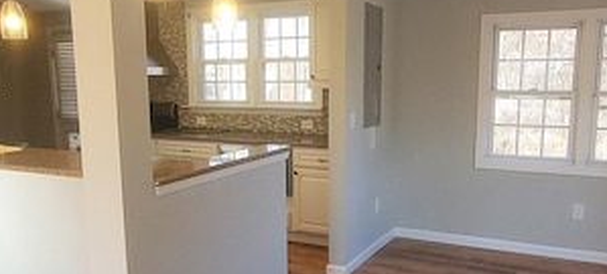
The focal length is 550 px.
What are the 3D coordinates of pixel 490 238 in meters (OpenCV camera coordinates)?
(1.52, 0.83, 4.34)

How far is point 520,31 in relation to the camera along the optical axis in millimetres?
4127

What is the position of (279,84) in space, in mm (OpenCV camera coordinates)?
(-216, -481, 5104)

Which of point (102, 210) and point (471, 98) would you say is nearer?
point (102, 210)

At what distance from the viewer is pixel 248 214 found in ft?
8.83

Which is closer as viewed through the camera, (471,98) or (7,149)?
(7,149)

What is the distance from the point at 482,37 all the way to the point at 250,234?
252 cm

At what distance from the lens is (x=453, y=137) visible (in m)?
4.38

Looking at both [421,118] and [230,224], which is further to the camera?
[421,118]

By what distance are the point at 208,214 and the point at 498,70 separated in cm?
278

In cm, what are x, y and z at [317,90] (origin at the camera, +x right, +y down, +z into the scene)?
(14, -41, 491)

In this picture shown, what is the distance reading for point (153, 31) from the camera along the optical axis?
5491 mm

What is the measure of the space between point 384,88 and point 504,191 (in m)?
1.25

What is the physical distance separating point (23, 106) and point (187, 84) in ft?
5.78

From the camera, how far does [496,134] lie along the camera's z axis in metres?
4.29

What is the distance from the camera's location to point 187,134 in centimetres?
504

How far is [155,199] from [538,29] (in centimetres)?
320

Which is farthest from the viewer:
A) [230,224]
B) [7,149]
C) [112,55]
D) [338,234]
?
[338,234]

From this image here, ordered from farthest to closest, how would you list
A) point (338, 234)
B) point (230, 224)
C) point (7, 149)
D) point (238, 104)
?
1. point (238, 104)
2. point (338, 234)
3. point (7, 149)
4. point (230, 224)

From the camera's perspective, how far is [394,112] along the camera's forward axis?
4513mm

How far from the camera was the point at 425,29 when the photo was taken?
4.37 m

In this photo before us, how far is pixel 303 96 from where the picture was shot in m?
5.00

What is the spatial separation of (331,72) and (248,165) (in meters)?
1.27
